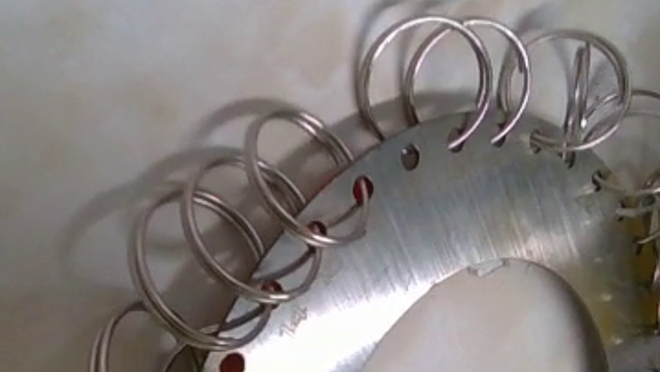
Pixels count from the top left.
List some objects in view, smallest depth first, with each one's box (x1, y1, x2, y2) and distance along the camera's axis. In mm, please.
- silver metal ring: [129, 186, 272, 350]; 100 mm
- silver metal ring: [245, 109, 368, 247]; 114 mm
- silver metal ring: [355, 15, 493, 140]; 128 mm
- silver metal ring: [461, 17, 531, 145]; 139 mm
- silver metal ring: [526, 29, 632, 157]; 151 mm

